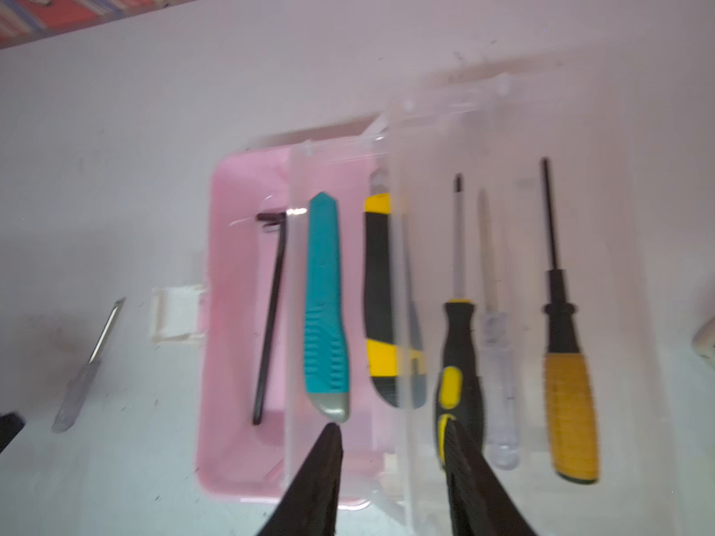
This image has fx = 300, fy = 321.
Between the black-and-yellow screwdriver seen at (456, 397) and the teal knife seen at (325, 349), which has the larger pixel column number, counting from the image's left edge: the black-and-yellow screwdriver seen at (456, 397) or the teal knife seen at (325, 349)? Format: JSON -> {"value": "the black-and-yellow screwdriver"}
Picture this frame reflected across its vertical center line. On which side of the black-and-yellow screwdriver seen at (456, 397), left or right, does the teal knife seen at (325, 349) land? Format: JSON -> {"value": "right"}
